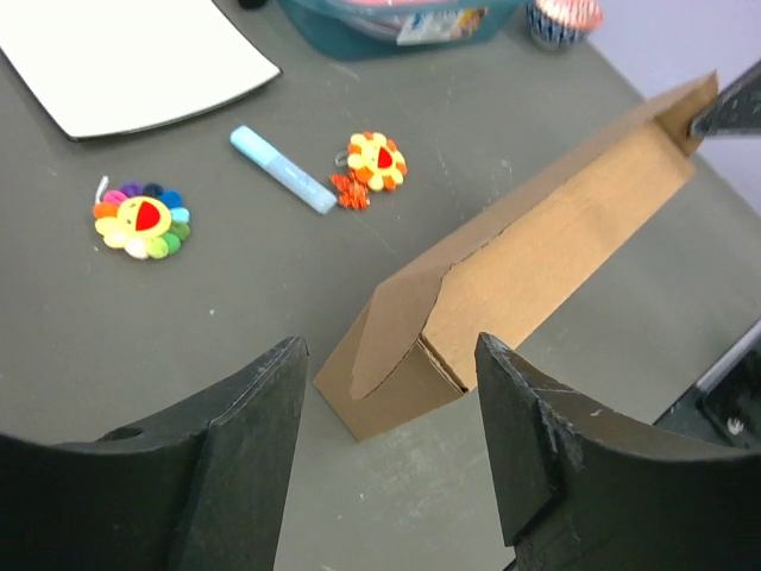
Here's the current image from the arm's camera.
fingertips to the paper box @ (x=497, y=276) along approach axis:
0.073 m
TCP lateral offset to the paper box:
0.054 m right
